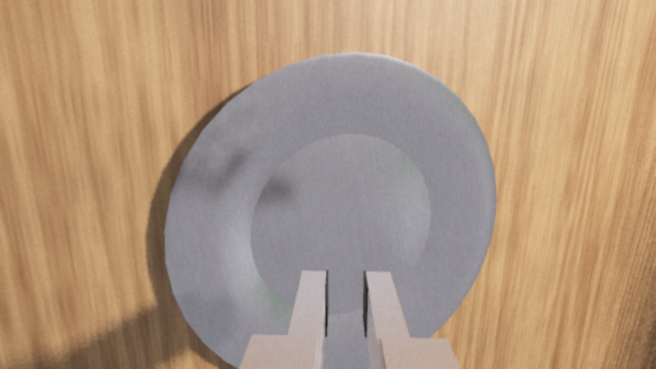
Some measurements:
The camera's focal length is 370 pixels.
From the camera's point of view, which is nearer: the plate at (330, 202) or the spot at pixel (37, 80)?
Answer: spot at pixel (37, 80)
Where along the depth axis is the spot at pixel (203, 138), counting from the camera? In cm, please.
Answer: 20.9
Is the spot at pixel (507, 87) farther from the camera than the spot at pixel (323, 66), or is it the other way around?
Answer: spot at pixel (507, 87)
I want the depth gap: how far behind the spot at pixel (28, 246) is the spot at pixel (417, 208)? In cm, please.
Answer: 7.1
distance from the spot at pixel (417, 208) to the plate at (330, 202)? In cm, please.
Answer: 7.0
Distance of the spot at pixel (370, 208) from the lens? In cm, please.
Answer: 26.7
